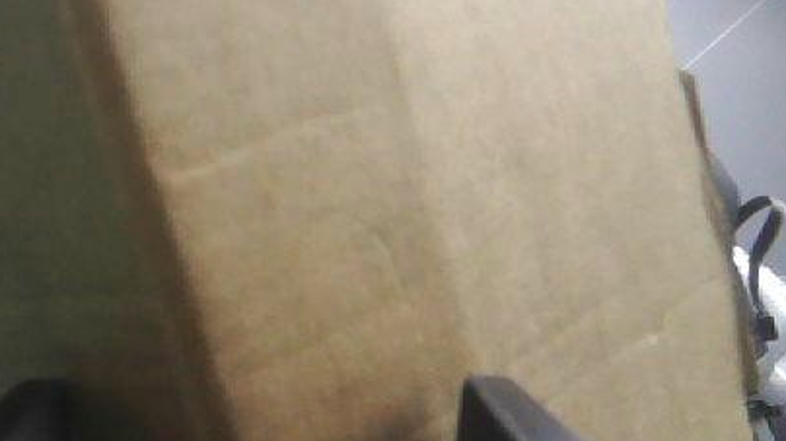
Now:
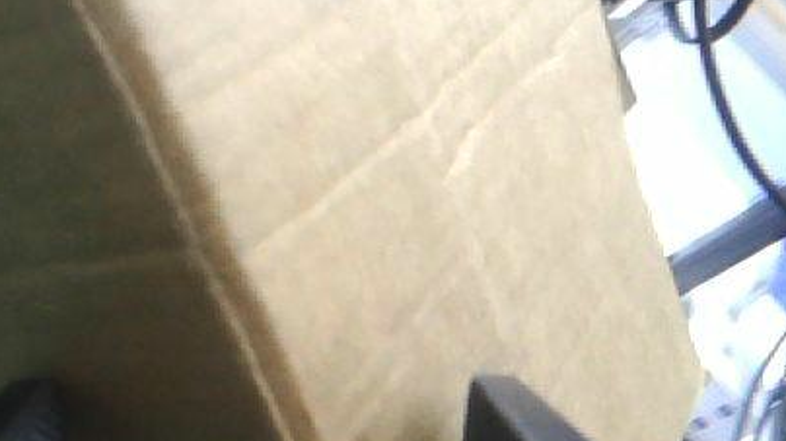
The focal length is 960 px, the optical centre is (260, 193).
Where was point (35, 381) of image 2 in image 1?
on the gripper
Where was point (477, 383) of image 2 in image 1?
on the gripper
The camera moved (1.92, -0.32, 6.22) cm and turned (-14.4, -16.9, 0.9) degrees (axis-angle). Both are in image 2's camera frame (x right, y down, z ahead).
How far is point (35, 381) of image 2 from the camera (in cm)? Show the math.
Match in image 1: it moves with the camera, so can't triangulate
Estimated depth ≈ 11.4 cm
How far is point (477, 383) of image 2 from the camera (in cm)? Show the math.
Match in image 1: it moves with the camera, so can't triangulate
Estimated depth ≈ 11.4 cm
